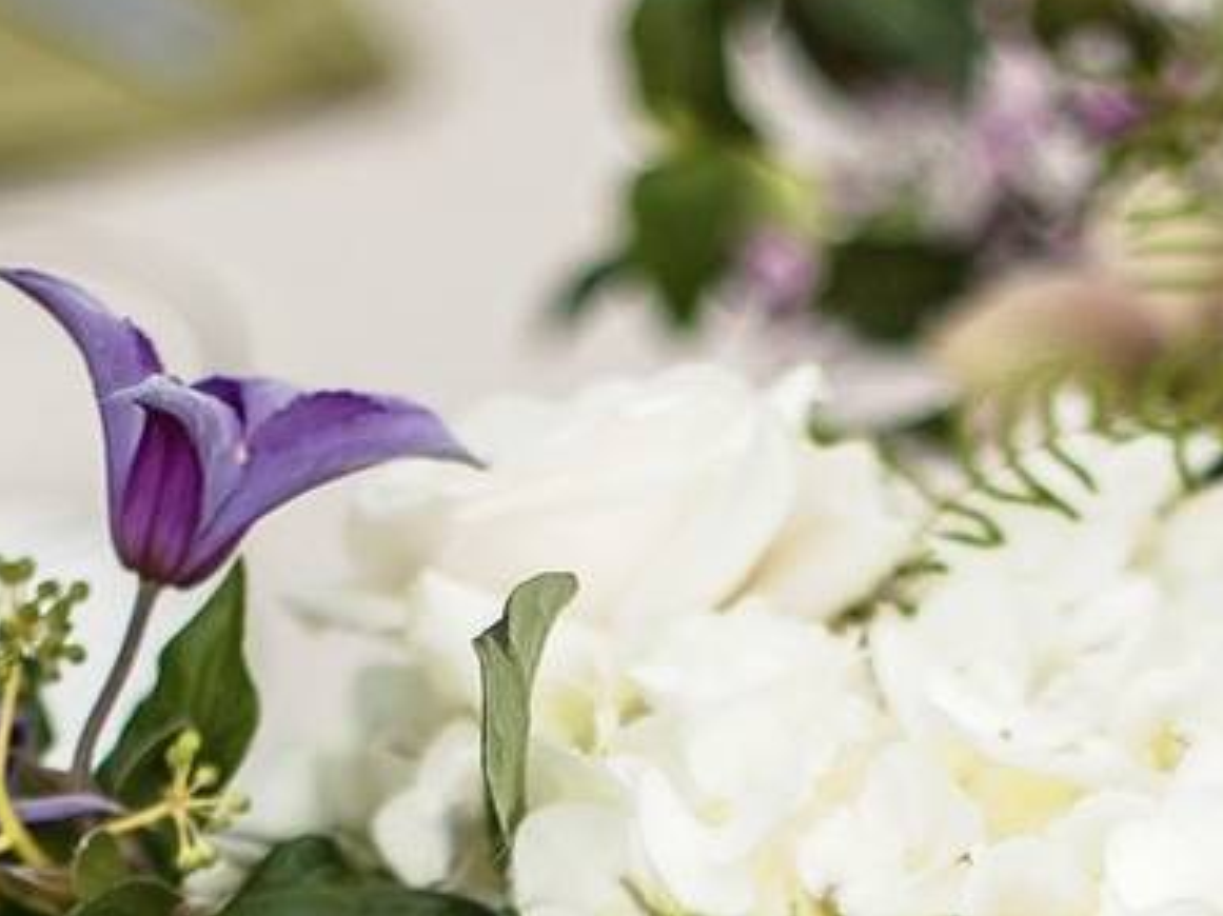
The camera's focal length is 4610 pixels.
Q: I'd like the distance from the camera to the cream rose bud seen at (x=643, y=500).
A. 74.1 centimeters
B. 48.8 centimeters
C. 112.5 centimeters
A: A.
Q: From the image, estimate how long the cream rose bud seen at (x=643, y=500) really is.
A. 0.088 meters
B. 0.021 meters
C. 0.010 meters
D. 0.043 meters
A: A.
